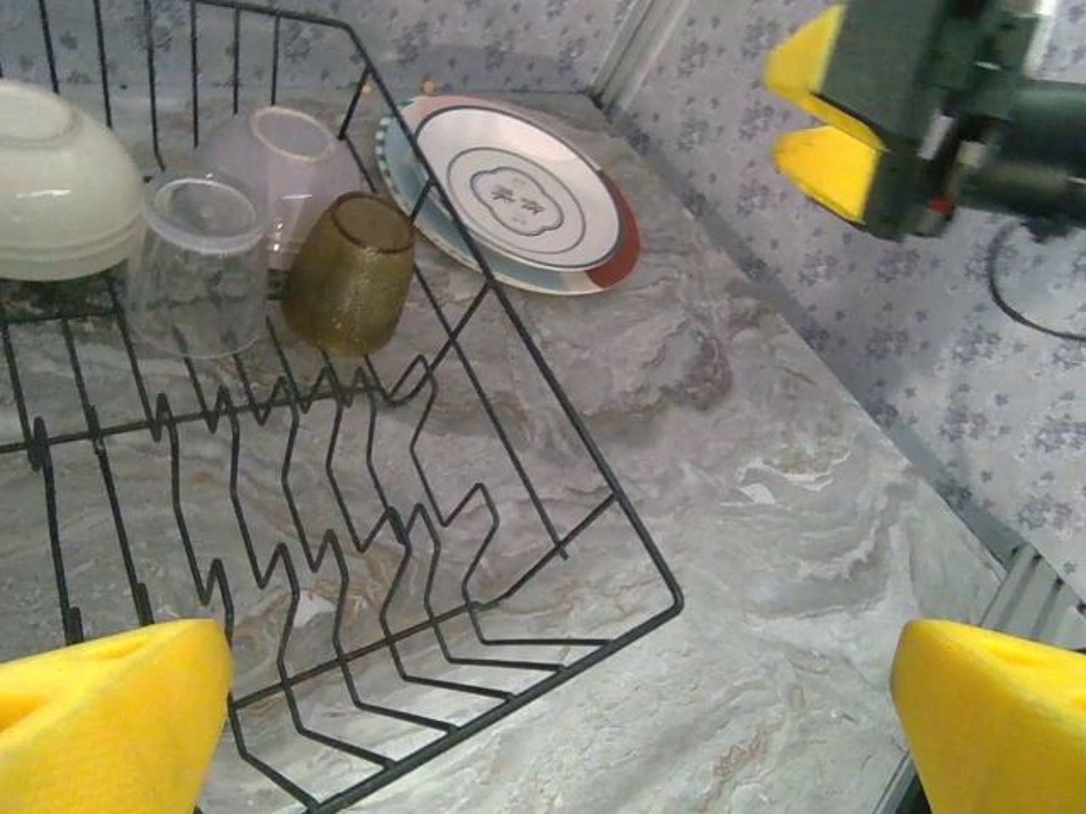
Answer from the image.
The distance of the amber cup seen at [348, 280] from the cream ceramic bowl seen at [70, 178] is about 145 mm.
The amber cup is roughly 65 mm across.
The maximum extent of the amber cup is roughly 96 mm.
